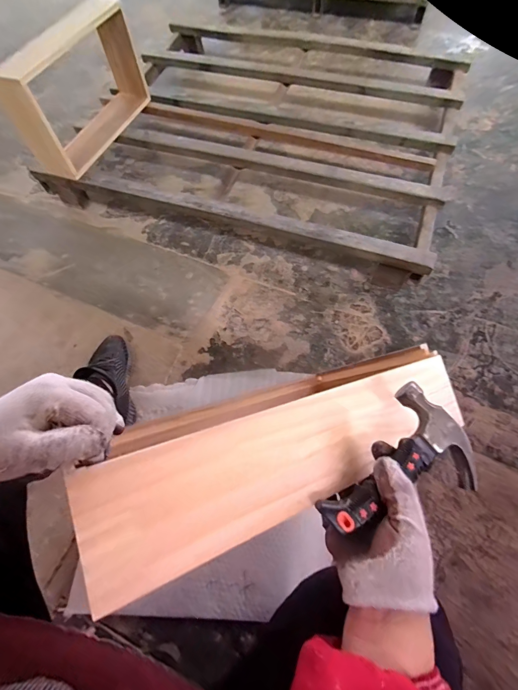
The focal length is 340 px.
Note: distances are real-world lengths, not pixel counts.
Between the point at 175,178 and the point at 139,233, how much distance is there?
0.260 m

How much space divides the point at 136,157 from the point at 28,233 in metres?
0.446

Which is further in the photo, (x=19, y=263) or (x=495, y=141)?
(x=495, y=141)

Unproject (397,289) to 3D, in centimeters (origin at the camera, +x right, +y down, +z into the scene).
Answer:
(36.9, -15.0, 92.0)

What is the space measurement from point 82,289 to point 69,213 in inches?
13.22

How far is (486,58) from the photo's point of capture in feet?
4.561

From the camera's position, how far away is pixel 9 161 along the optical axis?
4.039ft

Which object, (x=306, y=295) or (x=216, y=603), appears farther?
(x=306, y=295)

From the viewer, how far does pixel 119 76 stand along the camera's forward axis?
114.1cm

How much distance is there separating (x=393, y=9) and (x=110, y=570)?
85.21 inches

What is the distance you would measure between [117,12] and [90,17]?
0.101 m

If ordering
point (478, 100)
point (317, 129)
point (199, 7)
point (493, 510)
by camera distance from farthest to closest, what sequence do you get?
1. point (199, 7)
2. point (478, 100)
3. point (317, 129)
4. point (493, 510)

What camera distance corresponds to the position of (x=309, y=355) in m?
0.879

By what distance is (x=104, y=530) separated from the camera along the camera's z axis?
0.242m

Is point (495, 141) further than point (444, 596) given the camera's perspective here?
Yes

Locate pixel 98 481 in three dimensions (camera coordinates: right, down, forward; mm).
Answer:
(-115, 98, 247)

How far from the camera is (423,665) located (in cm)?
24.5

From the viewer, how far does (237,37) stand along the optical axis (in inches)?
53.27

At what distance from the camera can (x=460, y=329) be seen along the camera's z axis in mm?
882

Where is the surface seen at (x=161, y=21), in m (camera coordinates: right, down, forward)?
(-0.488, -1.613, 1.715)

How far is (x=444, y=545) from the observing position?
691mm

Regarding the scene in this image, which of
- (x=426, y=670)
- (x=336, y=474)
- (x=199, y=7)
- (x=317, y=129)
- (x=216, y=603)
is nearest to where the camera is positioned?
(x=426, y=670)

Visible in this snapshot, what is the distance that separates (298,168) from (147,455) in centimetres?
97.2
